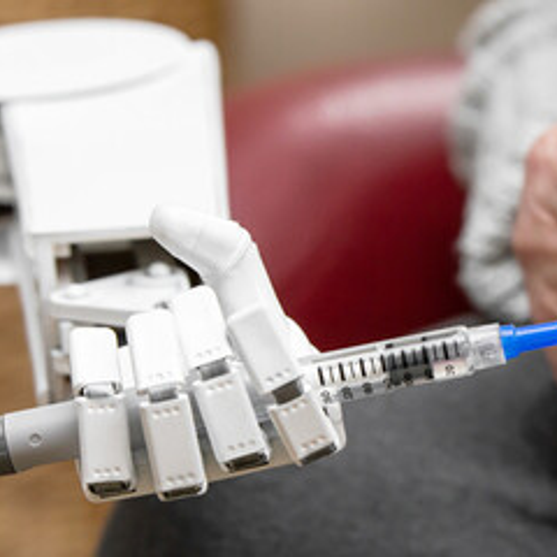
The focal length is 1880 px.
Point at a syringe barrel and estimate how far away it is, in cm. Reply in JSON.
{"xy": [404, 363], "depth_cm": 48.2}
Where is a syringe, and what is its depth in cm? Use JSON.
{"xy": [323, 377], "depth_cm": 46.2}
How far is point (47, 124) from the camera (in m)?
0.577
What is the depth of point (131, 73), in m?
0.593
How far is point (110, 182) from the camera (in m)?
0.546
